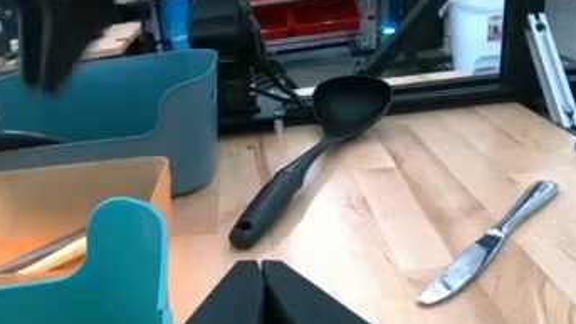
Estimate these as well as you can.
3D dist the point at (553, 57) to the loose knife at (491, 239) ... 34 centimeters
viewer distance to the loose knife at (491, 239) ... 44 centimeters
shallower of the point at (440, 249) and the point at (44, 299) ... The point at (44, 299)
the point at (440, 249)–the point at (298, 267) distance ... 11 centimeters
the point at (343, 36) z distance from camera ... 388 centimeters
